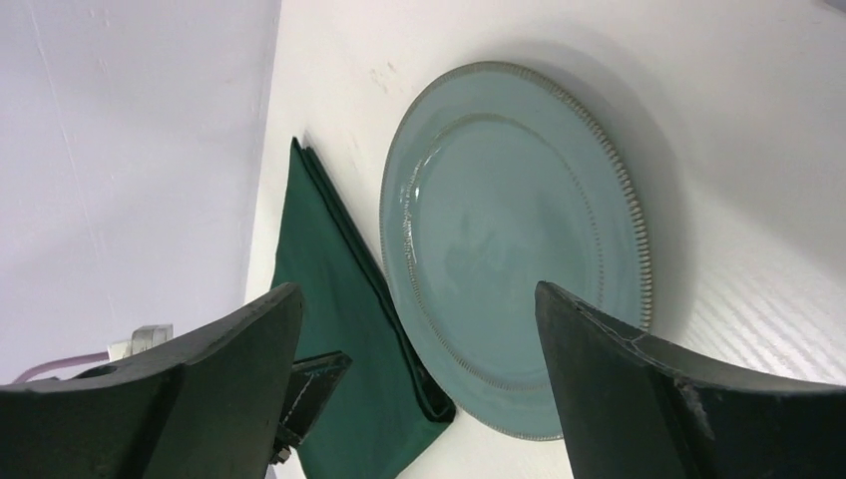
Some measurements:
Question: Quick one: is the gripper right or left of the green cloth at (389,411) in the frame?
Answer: right

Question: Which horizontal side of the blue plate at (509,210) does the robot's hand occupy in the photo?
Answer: left

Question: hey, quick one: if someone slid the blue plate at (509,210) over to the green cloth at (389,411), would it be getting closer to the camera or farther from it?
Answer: farther

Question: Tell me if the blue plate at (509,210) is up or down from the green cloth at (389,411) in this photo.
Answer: up

